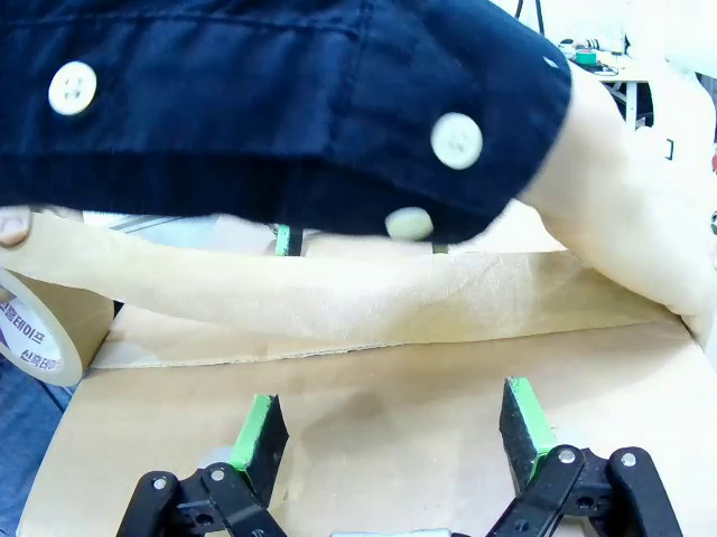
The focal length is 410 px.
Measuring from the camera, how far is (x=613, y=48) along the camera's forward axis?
5.168 feet

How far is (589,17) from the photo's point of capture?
6.953ft

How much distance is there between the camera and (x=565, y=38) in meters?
2.221

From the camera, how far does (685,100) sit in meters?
0.412

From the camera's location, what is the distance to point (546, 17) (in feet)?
7.080

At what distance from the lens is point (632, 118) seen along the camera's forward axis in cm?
131.5

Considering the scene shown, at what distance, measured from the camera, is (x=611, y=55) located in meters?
1.475
